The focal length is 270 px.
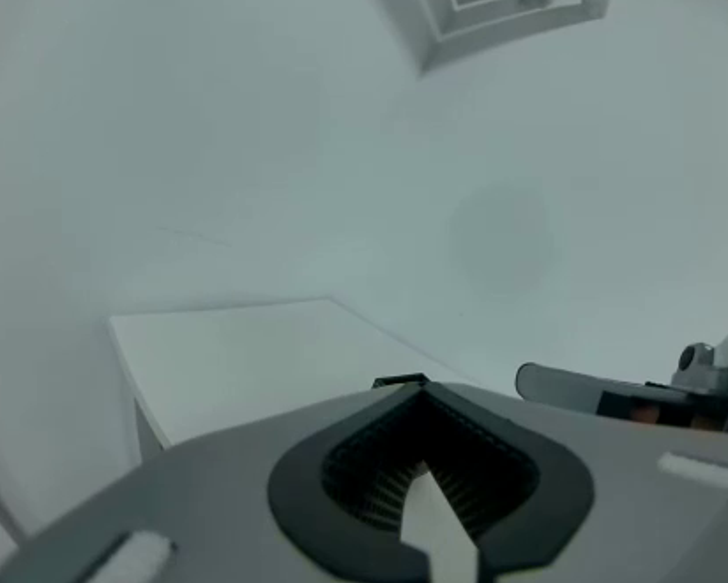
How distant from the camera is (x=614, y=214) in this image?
0.459 metres

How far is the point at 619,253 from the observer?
0.461 m

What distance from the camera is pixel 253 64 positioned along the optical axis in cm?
37.3

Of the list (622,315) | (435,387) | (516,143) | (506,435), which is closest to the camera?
(506,435)

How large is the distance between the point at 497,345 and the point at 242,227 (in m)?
0.669

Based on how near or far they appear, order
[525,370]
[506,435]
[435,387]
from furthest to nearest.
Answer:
[525,370] → [435,387] → [506,435]

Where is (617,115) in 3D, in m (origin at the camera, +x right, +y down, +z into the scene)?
(0.663, -0.473, 0.414)

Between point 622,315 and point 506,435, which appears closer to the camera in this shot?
point 506,435

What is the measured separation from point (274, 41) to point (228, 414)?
0.606 m

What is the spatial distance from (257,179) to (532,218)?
0.655 m

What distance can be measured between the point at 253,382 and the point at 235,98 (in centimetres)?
47.2

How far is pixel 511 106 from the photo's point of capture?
57.3 cm

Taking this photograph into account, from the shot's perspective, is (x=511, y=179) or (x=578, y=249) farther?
(x=511, y=179)

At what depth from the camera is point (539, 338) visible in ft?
1.917

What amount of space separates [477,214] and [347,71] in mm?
497

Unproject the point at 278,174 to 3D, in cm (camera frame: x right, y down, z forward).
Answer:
(-19.1, -24.5, 54.4)

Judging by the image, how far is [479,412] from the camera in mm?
82

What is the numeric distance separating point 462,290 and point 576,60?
801 mm

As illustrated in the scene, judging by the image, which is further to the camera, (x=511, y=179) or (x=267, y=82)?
(x=511, y=179)

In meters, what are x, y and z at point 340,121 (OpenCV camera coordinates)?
(-0.075, -0.415, 0.590)

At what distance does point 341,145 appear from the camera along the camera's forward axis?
63.7 cm

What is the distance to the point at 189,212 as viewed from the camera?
440mm

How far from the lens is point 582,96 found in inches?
18.10
